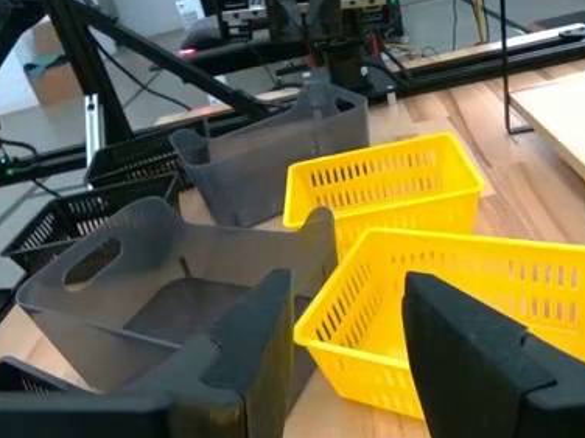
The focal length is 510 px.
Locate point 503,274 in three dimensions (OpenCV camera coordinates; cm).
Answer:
(12.8, 3.3, 30.2)

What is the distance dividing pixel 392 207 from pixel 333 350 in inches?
5.47

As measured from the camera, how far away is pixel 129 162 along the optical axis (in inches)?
27.22

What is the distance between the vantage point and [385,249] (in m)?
0.33

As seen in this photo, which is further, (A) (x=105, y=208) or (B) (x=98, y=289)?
(A) (x=105, y=208)

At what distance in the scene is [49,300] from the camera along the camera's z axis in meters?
0.36

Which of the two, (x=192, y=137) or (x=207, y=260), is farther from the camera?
(x=192, y=137)

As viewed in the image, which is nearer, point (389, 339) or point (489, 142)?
point (389, 339)

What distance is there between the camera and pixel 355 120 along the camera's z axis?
50.2cm

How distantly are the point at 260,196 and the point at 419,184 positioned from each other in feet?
0.51

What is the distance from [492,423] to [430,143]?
1.337ft

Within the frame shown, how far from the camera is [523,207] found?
1.395 feet

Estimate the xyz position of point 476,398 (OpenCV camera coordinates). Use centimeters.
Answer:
(2.7, 2.6, 7.3)

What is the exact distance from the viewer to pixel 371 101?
718 millimetres

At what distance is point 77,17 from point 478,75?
56.6 cm

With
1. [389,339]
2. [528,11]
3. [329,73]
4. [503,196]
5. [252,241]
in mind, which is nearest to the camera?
[389,339]

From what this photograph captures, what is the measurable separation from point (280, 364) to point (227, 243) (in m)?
0.33

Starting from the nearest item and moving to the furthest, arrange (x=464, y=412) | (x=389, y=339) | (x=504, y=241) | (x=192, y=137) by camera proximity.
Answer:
(x=464, y=412) → (x=504, y=241) → (x=389, y=339) → (x=192, y=137)

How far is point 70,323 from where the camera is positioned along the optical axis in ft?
1.01

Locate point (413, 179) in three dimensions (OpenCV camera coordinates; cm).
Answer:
(11.4, -3.8, 47.0)

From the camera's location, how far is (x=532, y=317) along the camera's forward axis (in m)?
0.30

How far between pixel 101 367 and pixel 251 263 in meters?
0.13

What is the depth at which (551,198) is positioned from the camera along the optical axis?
429 millimetres
